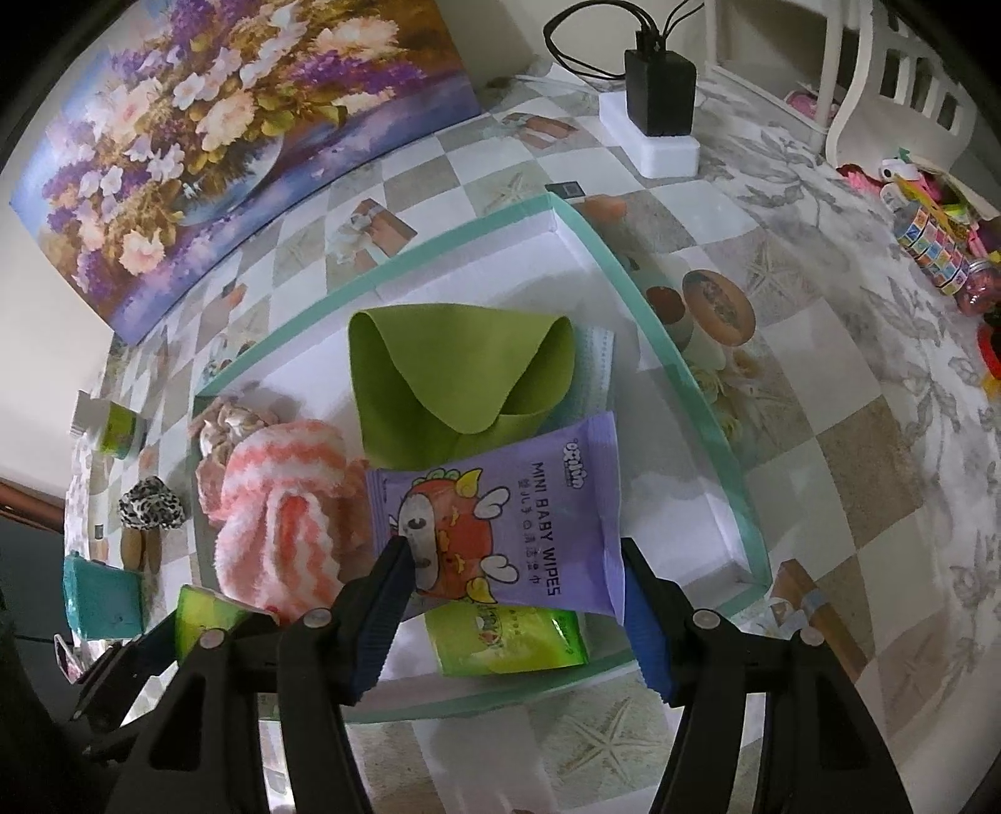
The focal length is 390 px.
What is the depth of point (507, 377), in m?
0.146
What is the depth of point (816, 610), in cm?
12.9
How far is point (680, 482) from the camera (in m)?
0.159
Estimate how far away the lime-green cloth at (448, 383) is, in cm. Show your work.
Real size ~ 8.5 cm
Edge pixels: (354, 391), (572, 374)
Size in pixels = sqrt((572 - 354)**2 + (391 - 374)**2) = 219 px
Distance from the camera = focal length * real size / size in pixels = 390 * 8.5 / 219 = 15.1 cm
